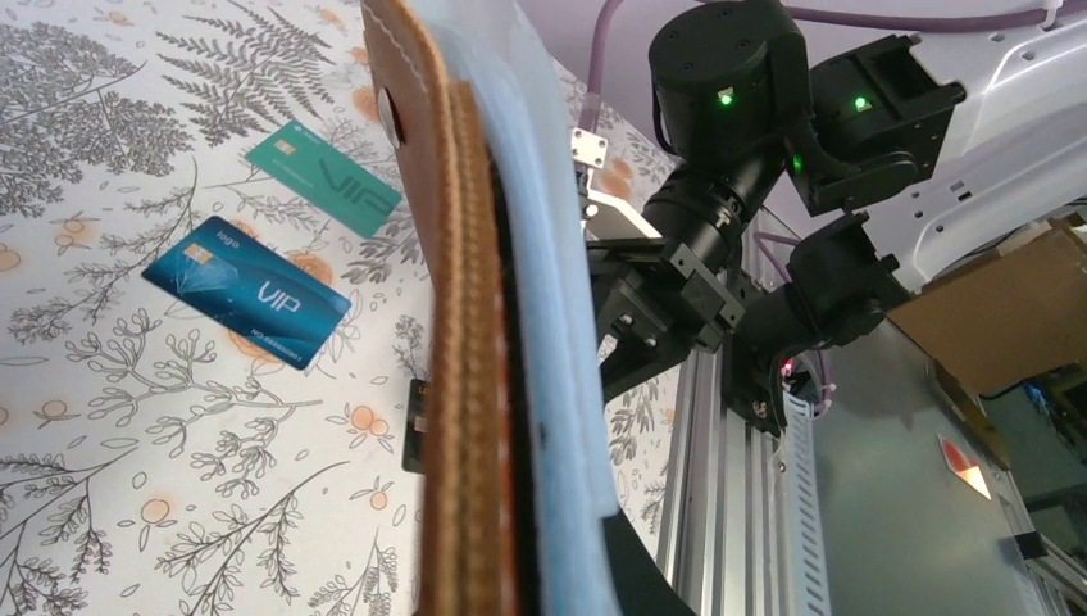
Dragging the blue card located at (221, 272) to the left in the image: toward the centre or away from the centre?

away from the centre

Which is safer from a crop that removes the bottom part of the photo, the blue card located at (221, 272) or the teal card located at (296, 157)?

the teal card

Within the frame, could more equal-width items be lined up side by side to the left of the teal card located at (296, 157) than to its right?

no

